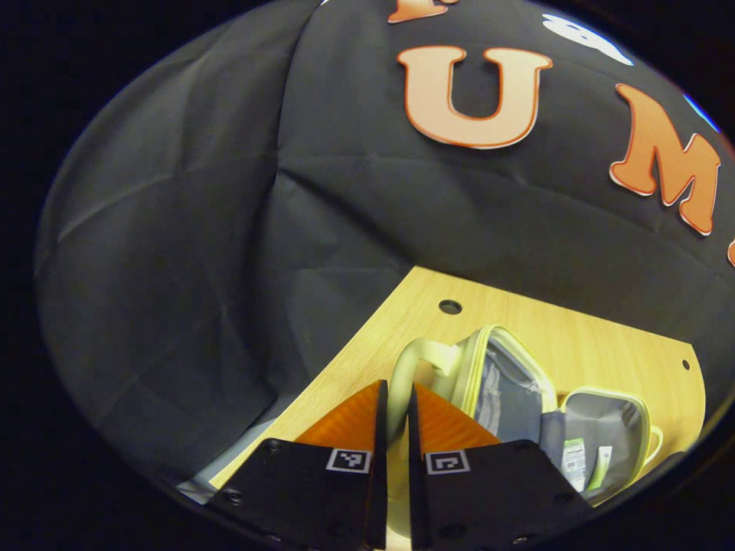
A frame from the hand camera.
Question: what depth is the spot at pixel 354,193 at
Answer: About 639 millimetres.

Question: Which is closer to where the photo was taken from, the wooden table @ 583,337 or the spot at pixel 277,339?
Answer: The wooden table @ 583,337.

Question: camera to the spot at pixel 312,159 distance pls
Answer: About 618 millimetres.

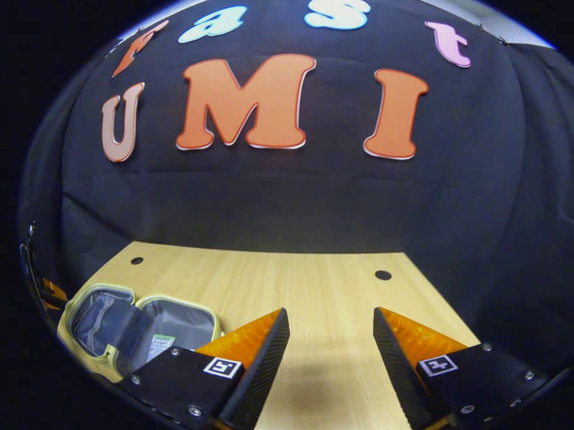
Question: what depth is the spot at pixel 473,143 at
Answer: About 422 millimetres.

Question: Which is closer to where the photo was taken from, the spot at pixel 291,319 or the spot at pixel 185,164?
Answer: The spot at pixel 291,319.

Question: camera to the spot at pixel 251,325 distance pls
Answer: About 118 millimetres.

